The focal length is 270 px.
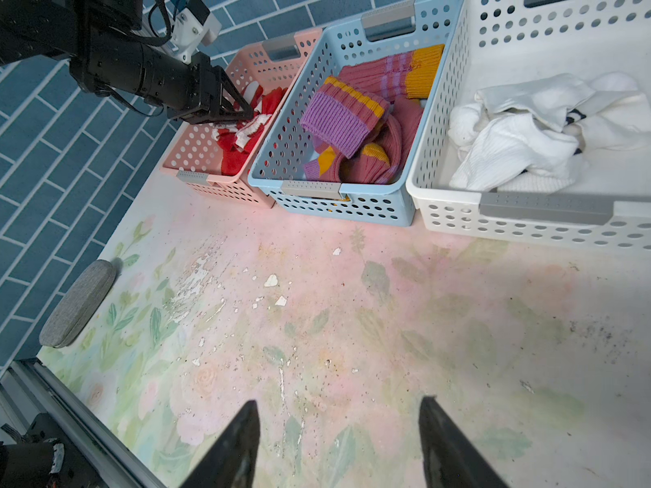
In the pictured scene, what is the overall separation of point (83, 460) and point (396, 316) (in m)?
0.461

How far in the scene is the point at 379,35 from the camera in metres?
0.431

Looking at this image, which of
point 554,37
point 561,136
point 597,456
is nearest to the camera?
point 597,456

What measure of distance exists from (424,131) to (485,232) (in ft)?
0.370

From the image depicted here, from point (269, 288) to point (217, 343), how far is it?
0.098 meters

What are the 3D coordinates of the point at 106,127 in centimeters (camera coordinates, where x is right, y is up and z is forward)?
(-50.6, 24.9, 65.3)

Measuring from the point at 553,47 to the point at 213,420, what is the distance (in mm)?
611

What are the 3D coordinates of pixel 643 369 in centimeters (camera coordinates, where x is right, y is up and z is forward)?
(24.1, -8.9, 19.9)

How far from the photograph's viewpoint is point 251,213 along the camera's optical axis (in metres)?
0.468

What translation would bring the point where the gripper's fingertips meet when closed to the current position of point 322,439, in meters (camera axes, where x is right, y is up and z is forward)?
(-0.006, -0.128, 0.175)

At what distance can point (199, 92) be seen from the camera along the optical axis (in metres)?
0.357

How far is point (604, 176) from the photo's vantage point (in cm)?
26.7

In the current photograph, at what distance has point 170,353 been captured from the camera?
1.319 feet

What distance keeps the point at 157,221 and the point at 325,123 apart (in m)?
0.438

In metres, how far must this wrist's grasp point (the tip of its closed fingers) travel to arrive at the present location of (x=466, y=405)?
0.200

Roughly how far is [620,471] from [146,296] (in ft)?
1.982

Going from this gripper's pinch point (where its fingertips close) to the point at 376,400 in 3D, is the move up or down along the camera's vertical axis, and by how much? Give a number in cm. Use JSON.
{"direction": "down", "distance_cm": 9.0}

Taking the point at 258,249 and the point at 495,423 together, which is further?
the point at 258,249

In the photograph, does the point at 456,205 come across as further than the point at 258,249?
No

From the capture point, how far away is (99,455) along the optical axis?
1.228 ft

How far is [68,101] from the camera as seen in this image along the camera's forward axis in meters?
0.593

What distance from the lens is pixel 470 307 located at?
0.874 feet

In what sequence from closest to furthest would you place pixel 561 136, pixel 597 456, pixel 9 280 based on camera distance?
pixel 597 456 → pixel 561 136 → pixel 9 280

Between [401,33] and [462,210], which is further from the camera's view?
[401,33]

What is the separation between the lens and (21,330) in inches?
22.21

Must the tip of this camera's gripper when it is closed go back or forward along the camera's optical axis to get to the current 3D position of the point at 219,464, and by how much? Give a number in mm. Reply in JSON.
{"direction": "back", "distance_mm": 28}

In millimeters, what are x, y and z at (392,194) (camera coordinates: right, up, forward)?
(67, 46, 273)
